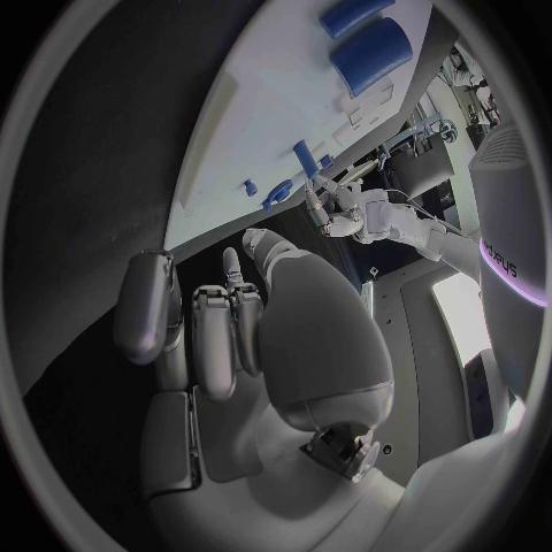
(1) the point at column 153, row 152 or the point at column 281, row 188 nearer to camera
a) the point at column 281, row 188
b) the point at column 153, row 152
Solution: b
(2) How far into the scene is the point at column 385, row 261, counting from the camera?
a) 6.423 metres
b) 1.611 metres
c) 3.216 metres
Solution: c
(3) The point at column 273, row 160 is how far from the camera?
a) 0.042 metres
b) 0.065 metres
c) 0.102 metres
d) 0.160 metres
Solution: d
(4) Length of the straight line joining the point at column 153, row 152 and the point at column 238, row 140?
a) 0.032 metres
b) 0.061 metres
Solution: b
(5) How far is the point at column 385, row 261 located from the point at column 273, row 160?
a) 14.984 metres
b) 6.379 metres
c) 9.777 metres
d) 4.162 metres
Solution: d
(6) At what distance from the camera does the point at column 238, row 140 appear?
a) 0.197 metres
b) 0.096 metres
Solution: b
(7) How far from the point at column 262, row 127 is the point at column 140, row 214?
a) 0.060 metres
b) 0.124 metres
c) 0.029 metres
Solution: b
